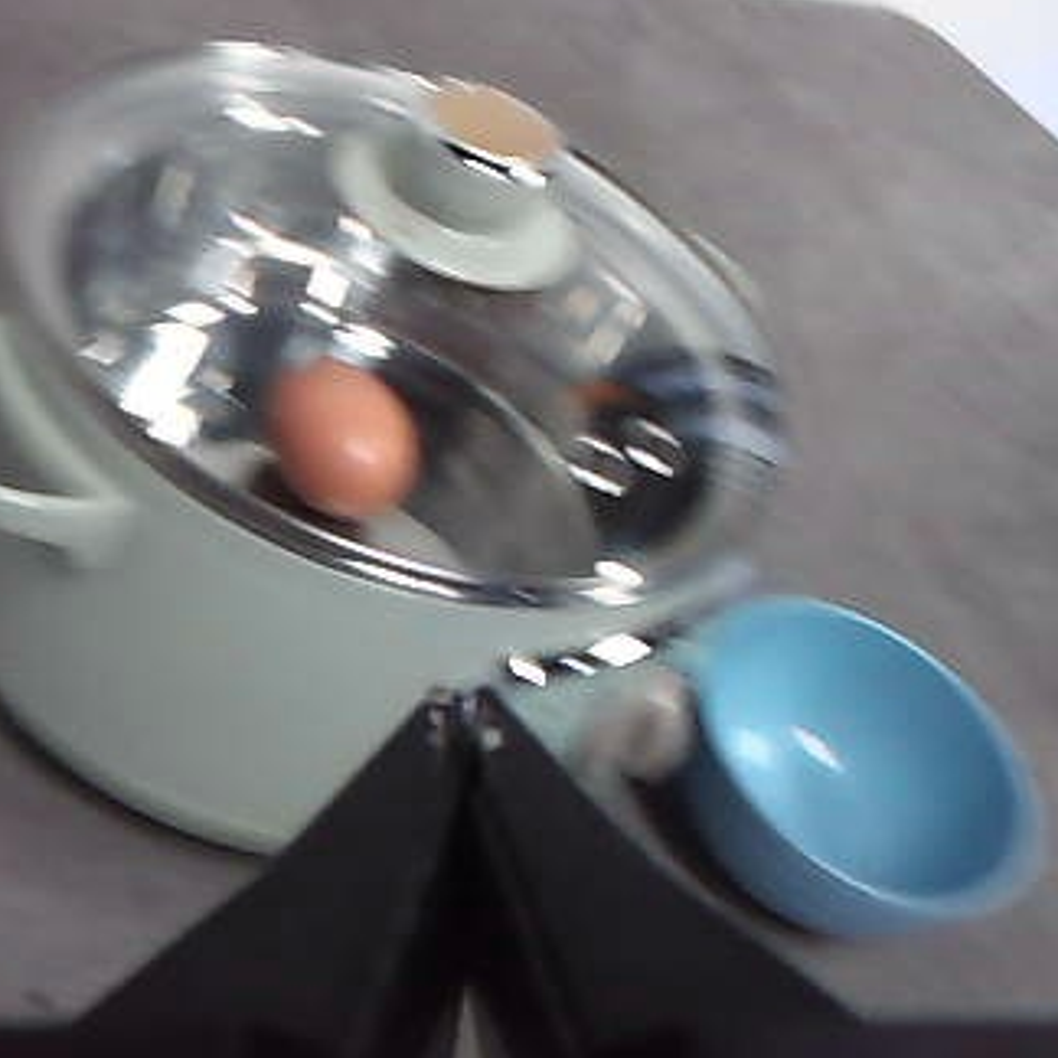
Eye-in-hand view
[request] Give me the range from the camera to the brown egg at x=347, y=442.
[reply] 45.2 cm
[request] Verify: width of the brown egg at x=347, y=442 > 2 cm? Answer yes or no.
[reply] yes
